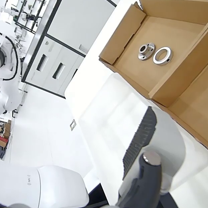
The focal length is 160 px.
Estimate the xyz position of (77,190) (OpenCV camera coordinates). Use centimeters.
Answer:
(-9.7, 31.2, 54.8)

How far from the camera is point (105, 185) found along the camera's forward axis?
1.573 ft

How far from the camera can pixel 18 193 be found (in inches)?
16.42

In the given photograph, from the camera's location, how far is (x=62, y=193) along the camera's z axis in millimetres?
495

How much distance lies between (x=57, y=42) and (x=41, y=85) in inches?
12.22

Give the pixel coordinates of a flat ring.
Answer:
(161, 56)

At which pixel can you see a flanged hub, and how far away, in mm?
(146,51), 535 mm

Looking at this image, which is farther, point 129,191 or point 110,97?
point 110,97

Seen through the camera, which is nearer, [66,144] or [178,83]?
[178,83]

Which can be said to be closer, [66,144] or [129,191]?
[129,191]

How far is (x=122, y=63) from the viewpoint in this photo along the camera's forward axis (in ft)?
2.05

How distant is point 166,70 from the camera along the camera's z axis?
47.1 cm

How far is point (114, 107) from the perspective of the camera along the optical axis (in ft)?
1.88

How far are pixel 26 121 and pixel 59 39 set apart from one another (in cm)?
356.4

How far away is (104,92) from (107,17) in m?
0.68

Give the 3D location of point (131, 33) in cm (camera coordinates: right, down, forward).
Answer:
(9.2, -25.3, 62.3)

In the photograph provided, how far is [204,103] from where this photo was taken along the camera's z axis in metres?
0.37

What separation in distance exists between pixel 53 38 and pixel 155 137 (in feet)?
3.42

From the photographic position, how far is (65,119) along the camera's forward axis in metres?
2.42
